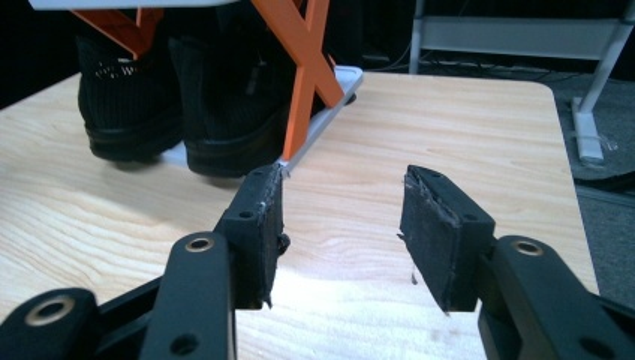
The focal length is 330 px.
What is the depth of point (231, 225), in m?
0.073
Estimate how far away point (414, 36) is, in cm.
149.4
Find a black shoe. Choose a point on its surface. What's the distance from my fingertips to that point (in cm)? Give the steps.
Where the fingertips would meet: at (342, 198), depth ≈ 11.2 cm
Black shoe: at (129, 89), depth ≈ 32.5 cm
Ahead = object depth − fingertip depth = 32.5 − 11.2 = 21.3 cm
Right of the fingertips ≈ -19.7 cm
Down from the fingertips ≈ -9.7 cm
Straight-line distance = √(ahead² + right² + down²) = √(21.3² + (-19.7)² + (-9.7)²) = 30.6 cm
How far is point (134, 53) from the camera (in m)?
0.400
